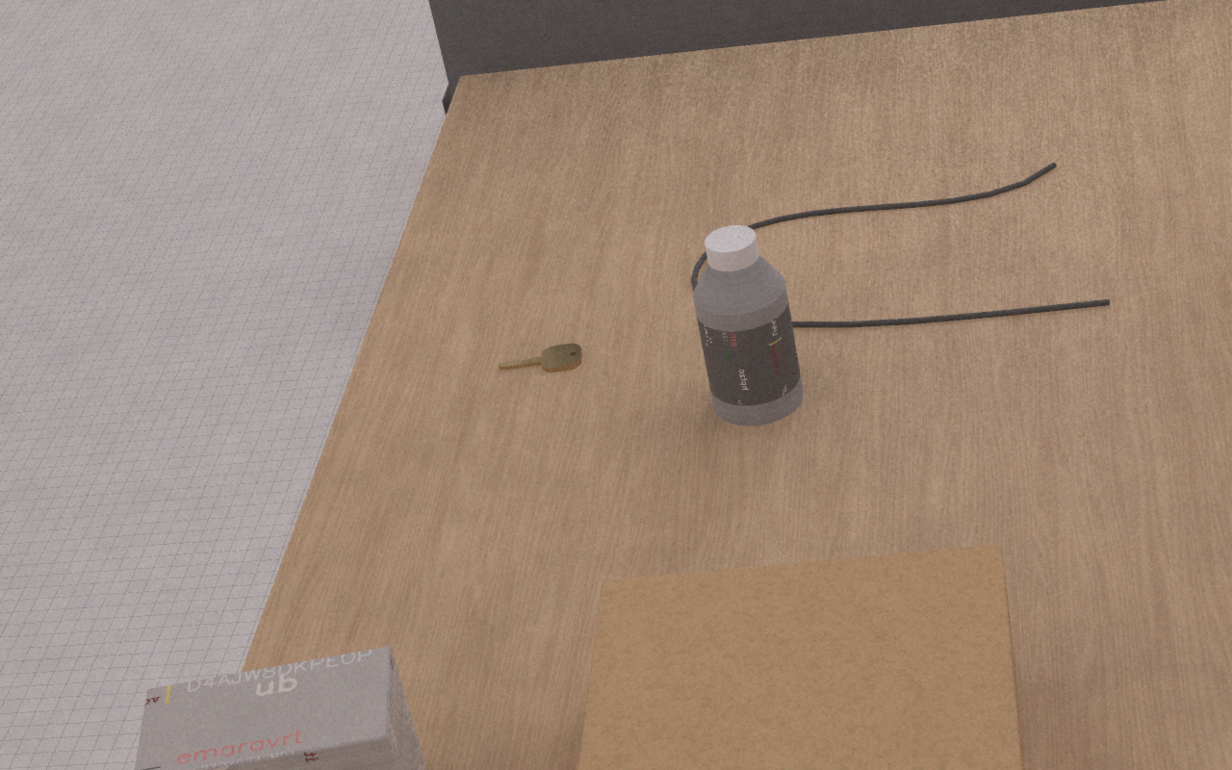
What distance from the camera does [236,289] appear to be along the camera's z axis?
3.276 metres

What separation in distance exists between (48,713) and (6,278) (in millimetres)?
1016

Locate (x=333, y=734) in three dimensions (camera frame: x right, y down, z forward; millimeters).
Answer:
(-134, 166, 1135)

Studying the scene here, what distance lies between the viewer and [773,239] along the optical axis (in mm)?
1602

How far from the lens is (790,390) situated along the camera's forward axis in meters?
1.424

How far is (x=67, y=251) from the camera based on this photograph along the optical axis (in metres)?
3.455

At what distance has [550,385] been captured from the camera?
1503 millimetres

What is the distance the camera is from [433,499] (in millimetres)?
1424

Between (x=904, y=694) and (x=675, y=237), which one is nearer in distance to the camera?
(x=904, y=694)

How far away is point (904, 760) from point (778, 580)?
146 mm

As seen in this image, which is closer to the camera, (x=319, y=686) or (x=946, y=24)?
(x=319, y=686)

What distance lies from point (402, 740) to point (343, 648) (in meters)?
0.161

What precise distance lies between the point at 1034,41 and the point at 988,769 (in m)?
0.857

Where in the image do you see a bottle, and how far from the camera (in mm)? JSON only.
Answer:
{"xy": [746, 331], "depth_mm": 1389}

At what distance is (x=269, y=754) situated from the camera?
1132 mm

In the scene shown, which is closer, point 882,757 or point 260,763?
point 882,757

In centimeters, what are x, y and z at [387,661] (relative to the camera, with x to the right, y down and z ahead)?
(-11.2, 13.6, 117.3)

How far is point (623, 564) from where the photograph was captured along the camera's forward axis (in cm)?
133.9
